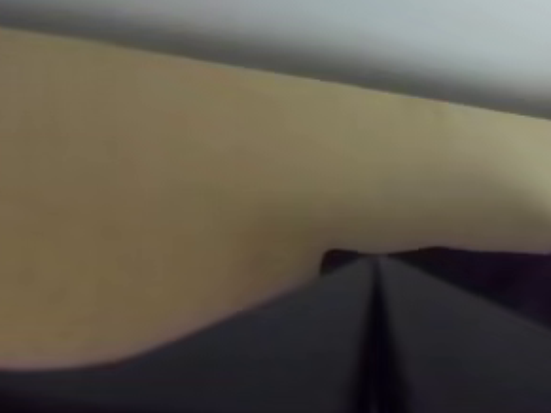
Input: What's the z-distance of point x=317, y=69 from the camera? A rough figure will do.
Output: 65 centimetres
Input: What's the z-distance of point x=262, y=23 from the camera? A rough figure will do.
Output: 60 centimetres
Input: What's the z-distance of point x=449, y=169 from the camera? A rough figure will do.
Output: 49 centimetres
